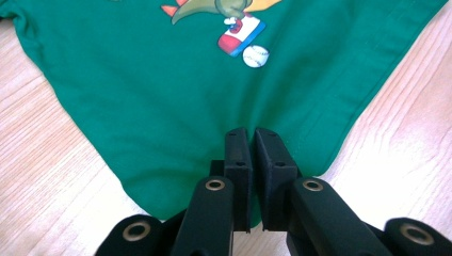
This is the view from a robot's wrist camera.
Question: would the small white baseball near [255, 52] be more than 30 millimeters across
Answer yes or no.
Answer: No.

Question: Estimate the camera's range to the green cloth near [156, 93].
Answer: Looks like 13.8 centimeters.

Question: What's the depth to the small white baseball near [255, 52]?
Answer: The small white baseball near [255, 52] sits about 14.9 centimeters away.

